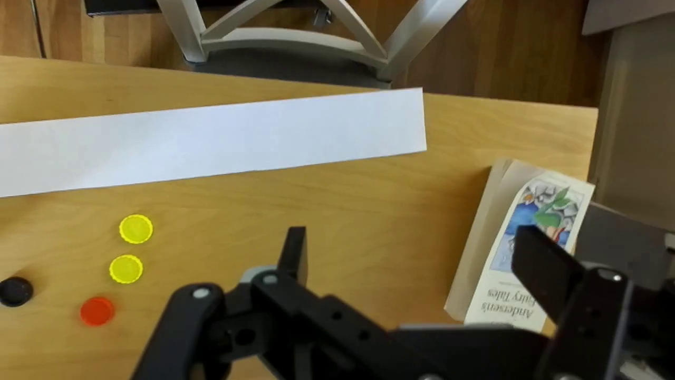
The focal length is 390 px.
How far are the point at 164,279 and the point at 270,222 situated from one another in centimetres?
13.4

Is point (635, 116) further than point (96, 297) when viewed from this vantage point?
Yes

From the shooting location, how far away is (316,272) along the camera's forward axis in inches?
18.47

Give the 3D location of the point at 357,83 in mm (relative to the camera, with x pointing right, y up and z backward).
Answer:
(32, 198, -705)

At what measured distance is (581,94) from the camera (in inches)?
54.45

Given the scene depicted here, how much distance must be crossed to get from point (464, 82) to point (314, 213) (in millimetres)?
1036

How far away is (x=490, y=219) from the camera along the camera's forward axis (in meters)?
0.46

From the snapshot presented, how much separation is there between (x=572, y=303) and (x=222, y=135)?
386 millimetres

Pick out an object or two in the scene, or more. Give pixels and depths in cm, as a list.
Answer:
- red disc (97,310): 42.4 cm
- black disc (16,292): 40.4 cm
- book (498,276): 45.0 cm
- white paper strip (238,134): 42.5 cm

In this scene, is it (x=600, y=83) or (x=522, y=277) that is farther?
(x=600, y=83)

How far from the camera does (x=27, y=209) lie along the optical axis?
0.40 metres

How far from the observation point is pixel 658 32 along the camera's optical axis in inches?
46.88

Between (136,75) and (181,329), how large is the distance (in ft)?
1.25

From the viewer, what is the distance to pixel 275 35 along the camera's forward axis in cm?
59.7

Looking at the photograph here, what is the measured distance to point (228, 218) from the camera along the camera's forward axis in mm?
440

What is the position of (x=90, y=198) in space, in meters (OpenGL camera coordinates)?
(-0.264, -0.006, -0.411)

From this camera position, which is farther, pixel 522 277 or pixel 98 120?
pixel 98 120

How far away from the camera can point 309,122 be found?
0.44 m
